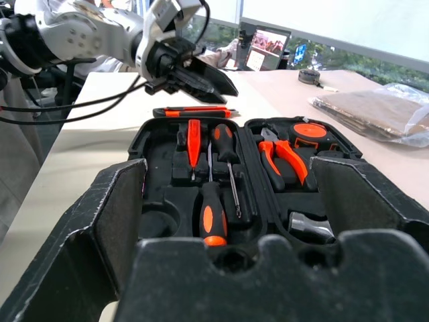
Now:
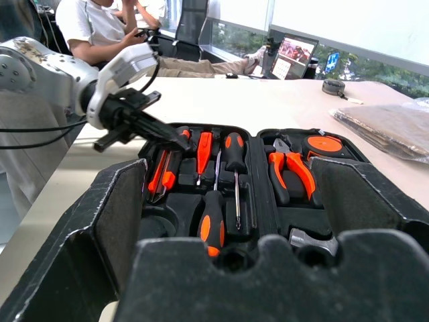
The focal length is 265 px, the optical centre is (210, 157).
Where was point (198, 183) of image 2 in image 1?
[193, 176]
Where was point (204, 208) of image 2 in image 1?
[202, 200]
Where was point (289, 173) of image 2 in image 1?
[280, 160]
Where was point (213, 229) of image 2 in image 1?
[215, 218]
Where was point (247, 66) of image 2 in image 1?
[220, 60]
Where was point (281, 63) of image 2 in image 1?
[255, 55]
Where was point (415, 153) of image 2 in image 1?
[391, 135]
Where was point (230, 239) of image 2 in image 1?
[232, 228]
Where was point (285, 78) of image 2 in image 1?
[260, 69]
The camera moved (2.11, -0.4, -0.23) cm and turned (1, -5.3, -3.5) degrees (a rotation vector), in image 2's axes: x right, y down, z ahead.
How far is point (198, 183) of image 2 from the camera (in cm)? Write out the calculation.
Same point in image 1: (193, 176)
Lens distortion: small
Corrected for the turn = (193, 176) rotated by (-1, 5.3, 3.5) degrees = (216, 180)
Shift in x = 216 − 198 = 18 px
Pixels from centre = 216 − 210 = 6 px
Depth = (focal length × move right − pixels from centre × move ahead) / shift = (265 × 2.11 − 6 × (-0.23)) / 18 = (559.15 − (-1.38)) / 18 = 560.53 / 18 = 31.1 cm
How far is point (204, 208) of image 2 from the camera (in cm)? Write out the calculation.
Same point in image 1: (202, 200)
Lens distortion: small
Corrected for the turn = (202, 200) rotated by (-1, 5.3, 3.5) degrees = (224, 205)
Shift in x = 224 − 204 = 20 px
Pixels from centre = 224 − 210 = 14 px
Depth = (focal length × move right − pixels from centre × move ahead) / shift = (265 × 2.11 − 14 × (-0.23)) / 20 = (559.15 − (-3.22)) / 20 = 562.37 / 20 = 28.1 cm
